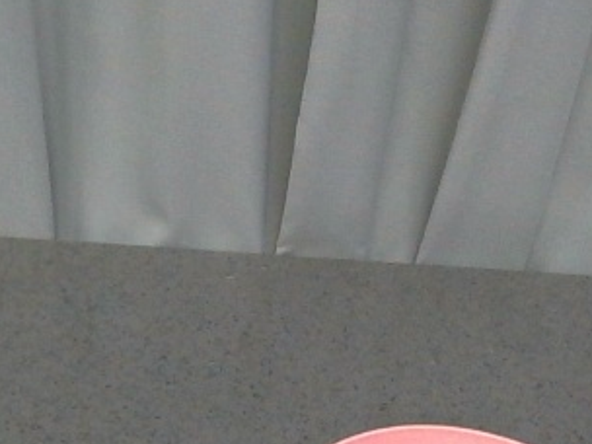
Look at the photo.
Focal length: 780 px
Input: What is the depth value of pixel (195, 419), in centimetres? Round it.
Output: ~50 cm.
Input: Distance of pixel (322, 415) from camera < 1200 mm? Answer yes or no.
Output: Yes.
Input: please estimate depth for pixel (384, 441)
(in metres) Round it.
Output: ~0.46 m.
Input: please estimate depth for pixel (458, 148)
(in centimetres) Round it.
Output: ~65 cm.
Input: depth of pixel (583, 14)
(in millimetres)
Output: ~607 mm.
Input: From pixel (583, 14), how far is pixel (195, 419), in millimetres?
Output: ~408 mm.
